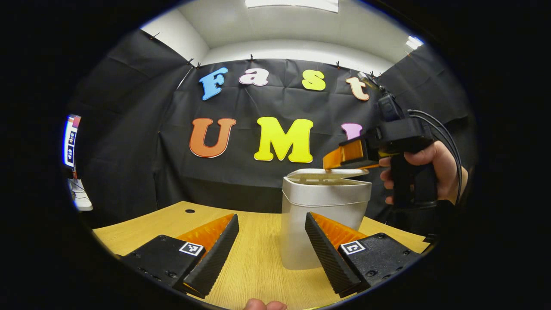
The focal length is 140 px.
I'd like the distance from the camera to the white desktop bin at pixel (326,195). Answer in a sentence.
The white desktop bin at pixel (326,195) is at a depth of 0.218 m.
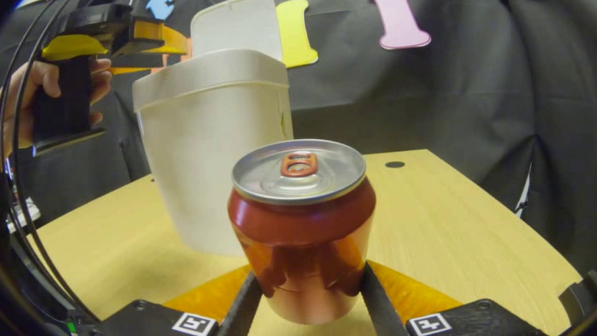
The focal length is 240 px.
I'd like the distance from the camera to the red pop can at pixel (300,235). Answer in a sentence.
The red pop can at pixel (300,235) is at a depth of 0.075 m.
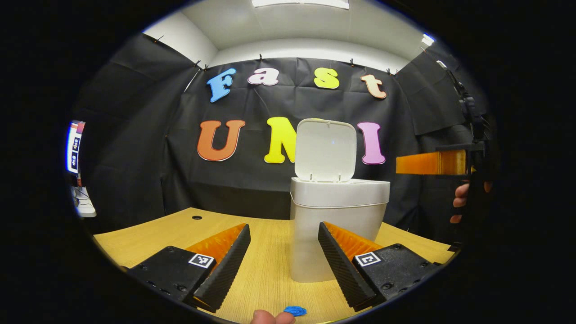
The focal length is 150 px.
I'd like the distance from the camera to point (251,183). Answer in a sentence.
Point (251,183) is at a depth of 0.684 m.
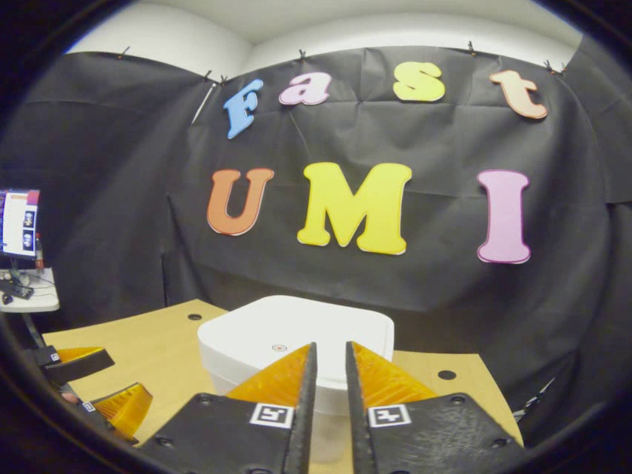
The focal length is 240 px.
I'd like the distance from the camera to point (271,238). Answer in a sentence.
Point (271,238) is at a depth of 0.833 m.
